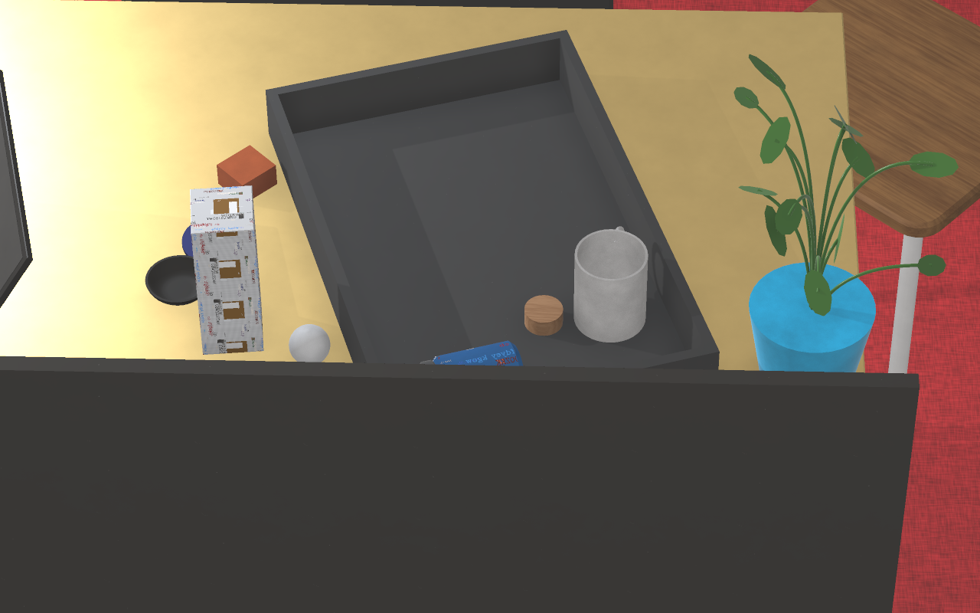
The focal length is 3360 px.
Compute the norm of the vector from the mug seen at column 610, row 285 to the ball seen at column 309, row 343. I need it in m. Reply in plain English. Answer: The real-world distance between the mug seen at column 610, row 285 and the ball seen at column 309, row 343 is approximately 0.36 meters.
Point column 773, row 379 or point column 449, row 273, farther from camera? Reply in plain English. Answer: Between point column 773, row 379 and point column 449, row 273, the object deeper in the scene is point column 449, row 273.
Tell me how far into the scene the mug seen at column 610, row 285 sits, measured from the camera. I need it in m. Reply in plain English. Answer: From where the picture was taken, the mug seen at column 610, row 285 is about 3.97 meters away.
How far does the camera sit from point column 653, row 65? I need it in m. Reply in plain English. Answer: From the viewpoint of this photo, point column 653, row 65 is 4.39 meters away.
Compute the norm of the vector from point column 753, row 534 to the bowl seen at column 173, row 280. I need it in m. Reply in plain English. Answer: The bowl seen at column 173, row 280 lies at a distance from point column 753, row 534 of about 0.88 meters.
